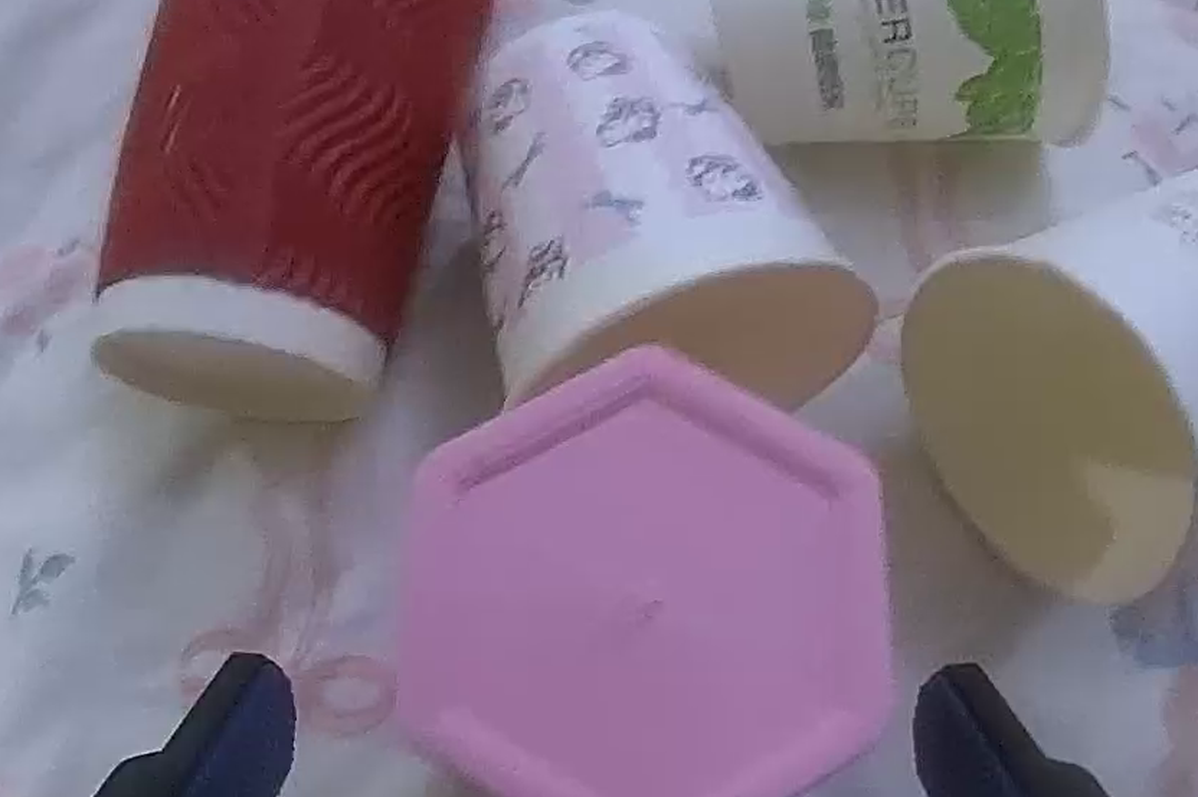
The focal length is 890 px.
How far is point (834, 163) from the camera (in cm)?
20.3
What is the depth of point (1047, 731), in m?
0.159
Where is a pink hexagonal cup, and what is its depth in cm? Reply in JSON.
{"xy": [648, 616], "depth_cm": 8.3}
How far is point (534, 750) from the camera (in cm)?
7.8
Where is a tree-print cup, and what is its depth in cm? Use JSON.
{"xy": [1096, 370], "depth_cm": 12.4}
